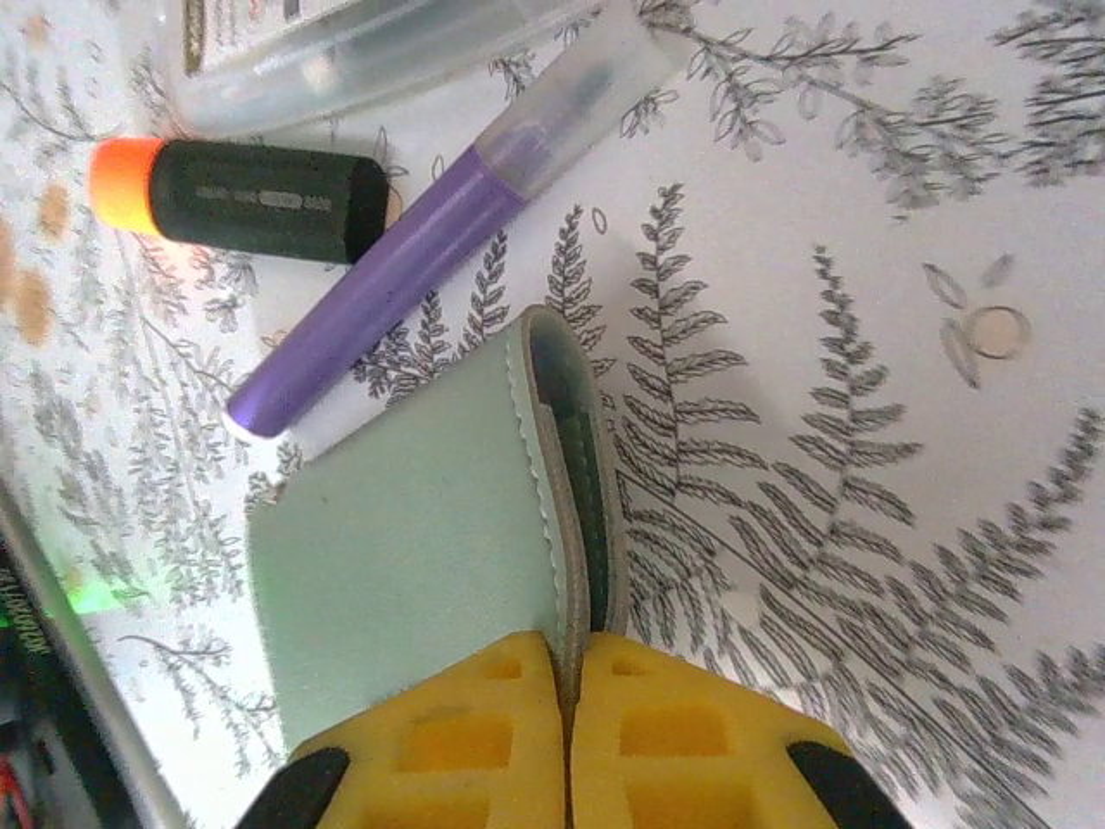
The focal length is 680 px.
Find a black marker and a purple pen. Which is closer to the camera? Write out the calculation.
Black marker: pixel (258, 194), depth ~ 15.9 cm
Purple pen: pixel (406, 259), depth ~ 13.7 cm
Depths: 13.7 < 15.9
Answer: purple pen
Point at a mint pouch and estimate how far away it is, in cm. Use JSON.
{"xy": [415, 553], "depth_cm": 11.7}
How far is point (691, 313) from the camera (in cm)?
11.8
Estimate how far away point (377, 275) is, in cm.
14.0
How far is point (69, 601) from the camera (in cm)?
24.6
